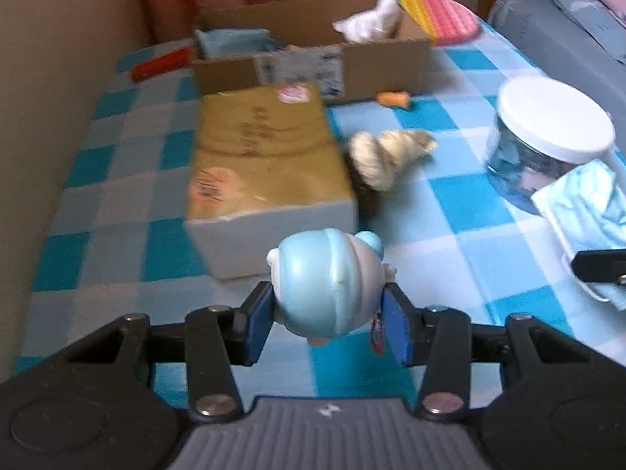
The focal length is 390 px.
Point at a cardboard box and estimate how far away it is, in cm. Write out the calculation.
Location: (268, 168)
Edge pixels: (189, 191), (345, 167)
Size in the image = √((345 − 189)² + (191 − 167)²) = 158 px
True size ≈ 9.3 cm
Depth = focal length × true size ÷ size in the image = 390 × 9.3 ÷ 158 = 23.0 cm
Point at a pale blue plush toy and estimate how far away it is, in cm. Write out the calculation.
Location: (329, 276)
Edge pixels: (326, 228), (341, 335)
Size in the image = √((341 − 326)² + (335 − 228)²) = 108 px
True size ≈ 4.1 cm
Depth = focal length × true size ÷ size in the image = 390 × 4.1 ÷ 108 = 14.8 cm
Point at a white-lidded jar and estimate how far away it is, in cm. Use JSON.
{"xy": [551, 128], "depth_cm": 23.4}
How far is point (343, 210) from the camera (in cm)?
21.7
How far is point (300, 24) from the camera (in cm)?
42.7
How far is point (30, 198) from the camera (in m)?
0.258
